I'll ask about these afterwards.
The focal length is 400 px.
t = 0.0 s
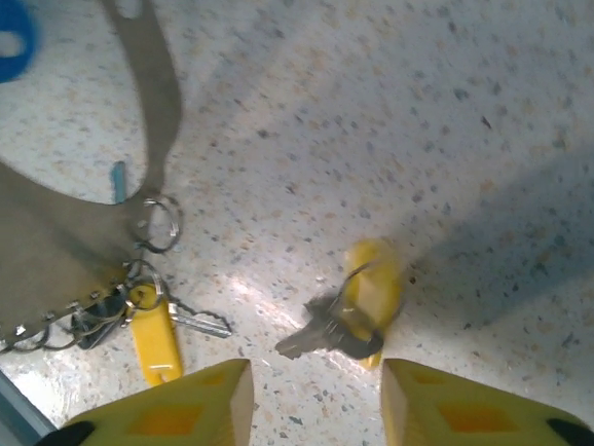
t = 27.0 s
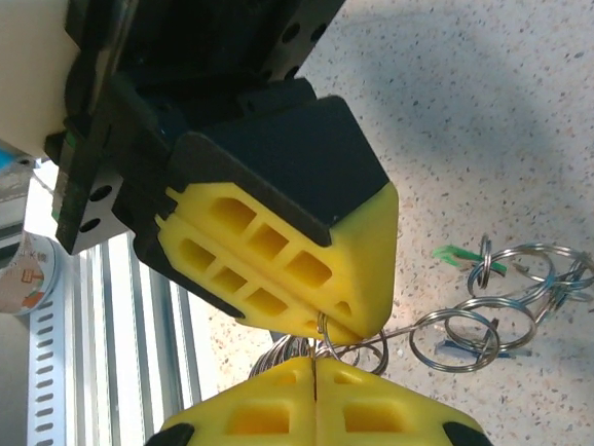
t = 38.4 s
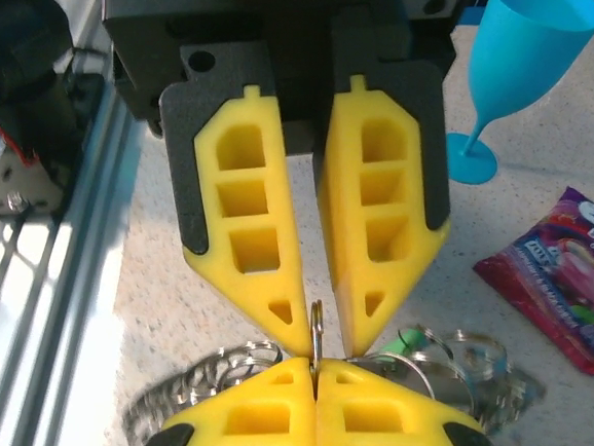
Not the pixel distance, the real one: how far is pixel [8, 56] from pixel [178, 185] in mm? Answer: About 294 mm
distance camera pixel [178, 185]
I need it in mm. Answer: About 92 mm
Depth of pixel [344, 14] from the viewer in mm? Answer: About 98 mm
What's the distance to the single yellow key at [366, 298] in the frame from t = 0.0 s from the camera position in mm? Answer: About 135 mm
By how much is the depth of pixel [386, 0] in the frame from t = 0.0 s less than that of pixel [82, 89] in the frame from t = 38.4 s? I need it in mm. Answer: 312 mm
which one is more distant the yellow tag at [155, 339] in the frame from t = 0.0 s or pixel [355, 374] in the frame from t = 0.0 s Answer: The yellow tag at [155, 339] in the frame from t = 0.0 s
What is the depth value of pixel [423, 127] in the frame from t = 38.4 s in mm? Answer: About 96 mm
